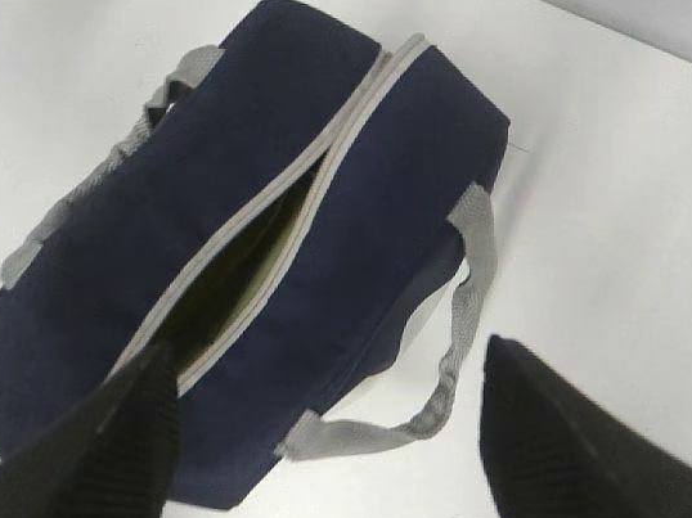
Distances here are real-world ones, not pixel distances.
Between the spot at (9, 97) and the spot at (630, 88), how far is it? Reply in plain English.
As the crow flies, the spot at (630, 88) to the spot at (9, 97) is 0.440 m.

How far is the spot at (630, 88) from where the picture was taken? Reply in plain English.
In camera coordinates, the spot at (630, 88) has a depth of 0.426 m.

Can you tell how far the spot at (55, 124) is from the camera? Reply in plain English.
The spot at (55, 124) sits 0.458 m from the camera.

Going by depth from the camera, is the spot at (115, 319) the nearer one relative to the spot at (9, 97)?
yes

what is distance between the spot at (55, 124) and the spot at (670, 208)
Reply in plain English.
distance from the spot at (55, 124) to the spot at (670, 208) is roughly 0.427 m

